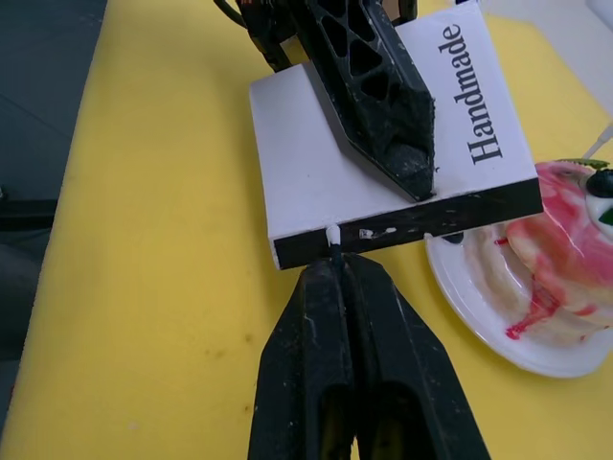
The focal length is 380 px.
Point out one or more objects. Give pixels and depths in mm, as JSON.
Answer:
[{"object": "white matchbox", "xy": [297, 162], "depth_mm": 125}, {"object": "black strip", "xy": [461, 213], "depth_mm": 114}, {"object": "match", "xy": [333, 241], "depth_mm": 114}]

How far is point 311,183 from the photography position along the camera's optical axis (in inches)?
4.80

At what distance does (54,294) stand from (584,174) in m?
0.24

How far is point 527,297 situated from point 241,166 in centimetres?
16.2

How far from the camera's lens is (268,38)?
0.13 metres

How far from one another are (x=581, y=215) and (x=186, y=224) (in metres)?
0.18

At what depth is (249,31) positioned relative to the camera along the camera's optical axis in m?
0.13

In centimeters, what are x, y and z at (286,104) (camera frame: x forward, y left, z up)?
(13.2, 0.8, 4.4)

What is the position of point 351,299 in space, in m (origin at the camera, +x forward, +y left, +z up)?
(0.077, -0.009, -0.015)

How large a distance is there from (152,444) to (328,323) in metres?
0.10

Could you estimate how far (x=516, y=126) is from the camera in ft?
0.36

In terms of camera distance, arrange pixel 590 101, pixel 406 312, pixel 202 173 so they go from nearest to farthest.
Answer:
pixel 406 312
pixel 202 173
pixel 590 101

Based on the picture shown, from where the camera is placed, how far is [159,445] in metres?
0.13

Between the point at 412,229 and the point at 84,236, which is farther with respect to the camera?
the point at 84,236

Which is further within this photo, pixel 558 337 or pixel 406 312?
pixel 558 337

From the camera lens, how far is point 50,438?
122 millimetres

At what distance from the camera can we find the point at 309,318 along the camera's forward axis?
6.9 centimetres

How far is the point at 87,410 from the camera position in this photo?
0.13m
